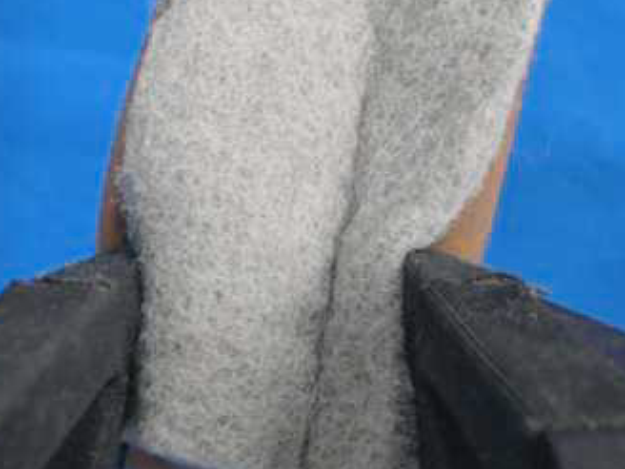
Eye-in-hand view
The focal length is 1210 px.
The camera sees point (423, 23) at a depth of 155 millimetres.
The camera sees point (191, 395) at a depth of 150 millimetres.
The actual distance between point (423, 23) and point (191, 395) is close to 55 millimetres.
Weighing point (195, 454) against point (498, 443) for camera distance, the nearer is point (498, 443).
